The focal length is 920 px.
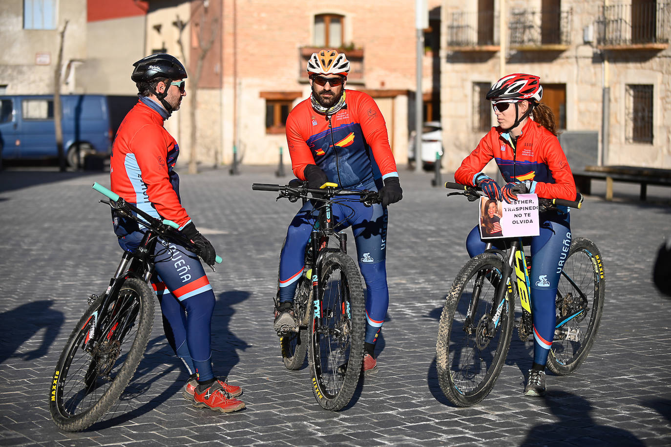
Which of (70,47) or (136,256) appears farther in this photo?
(70,47)

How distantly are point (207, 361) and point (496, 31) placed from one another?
27.1 metres

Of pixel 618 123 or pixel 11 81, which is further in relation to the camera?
pixel 11 81

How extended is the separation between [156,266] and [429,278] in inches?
195

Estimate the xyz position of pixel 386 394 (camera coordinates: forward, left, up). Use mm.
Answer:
(5359, -293, -995)

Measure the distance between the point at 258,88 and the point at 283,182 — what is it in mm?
12968

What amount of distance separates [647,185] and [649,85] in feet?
19.0

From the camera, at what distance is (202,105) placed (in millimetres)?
38125

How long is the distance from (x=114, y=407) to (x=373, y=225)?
1.91 m

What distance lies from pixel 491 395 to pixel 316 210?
1.50 meters

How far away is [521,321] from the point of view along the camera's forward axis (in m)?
5.63

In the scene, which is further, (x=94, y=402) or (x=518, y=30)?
(x=518, y=30)

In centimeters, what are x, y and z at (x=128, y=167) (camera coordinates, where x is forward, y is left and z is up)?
(479, 107, 29)

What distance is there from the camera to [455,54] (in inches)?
1244

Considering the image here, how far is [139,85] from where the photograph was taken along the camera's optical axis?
16.2 feet

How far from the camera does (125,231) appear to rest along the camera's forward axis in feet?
16.1

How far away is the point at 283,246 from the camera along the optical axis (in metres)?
5.71

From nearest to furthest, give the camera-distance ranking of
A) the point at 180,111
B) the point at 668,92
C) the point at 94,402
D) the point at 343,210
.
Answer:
the point at 94,402 → the point at 343,210 → the point at 668,92 → the point at 180,111

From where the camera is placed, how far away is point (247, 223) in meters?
14.4

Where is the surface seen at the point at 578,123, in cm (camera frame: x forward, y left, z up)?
(2912, -766, 314)

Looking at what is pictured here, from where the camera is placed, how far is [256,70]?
36.7m

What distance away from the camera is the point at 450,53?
3164 centimetres

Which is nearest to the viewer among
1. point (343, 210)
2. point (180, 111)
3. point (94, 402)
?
point (94, 402)
